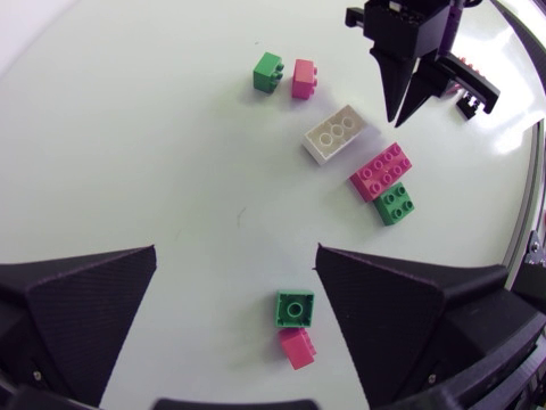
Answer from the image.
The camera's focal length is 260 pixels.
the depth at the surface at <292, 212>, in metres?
The depth is 0.245 m.
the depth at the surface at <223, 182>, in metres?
The depth is 0.246 m.
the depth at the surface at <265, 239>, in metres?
The depth is 0.239 m.
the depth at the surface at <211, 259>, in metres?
The depth is 0.233 m.
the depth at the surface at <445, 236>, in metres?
The depth is 0.251 m.
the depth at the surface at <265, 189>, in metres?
The depth is 0.247 m.
